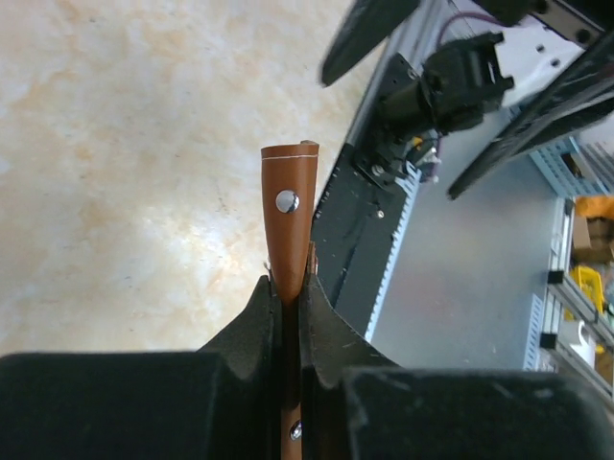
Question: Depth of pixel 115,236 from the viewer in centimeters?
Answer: Pixel 115,236 appears at a camera distance of 31.2 centimetres.

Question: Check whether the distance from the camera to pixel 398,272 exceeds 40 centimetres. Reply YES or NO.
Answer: YES

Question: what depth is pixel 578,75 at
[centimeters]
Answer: The range from the camera to pixel 578,75 is 12.6 centimetres.

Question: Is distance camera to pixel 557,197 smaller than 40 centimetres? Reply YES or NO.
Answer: NO

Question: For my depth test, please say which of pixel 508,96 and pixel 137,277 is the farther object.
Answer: As for pixel 508,96 and pixel 137,277, the farther away is pixel 508,96.

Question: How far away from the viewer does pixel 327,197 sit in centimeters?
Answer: The camera is separated from pixel 327,197 by 46.0 centimetres.

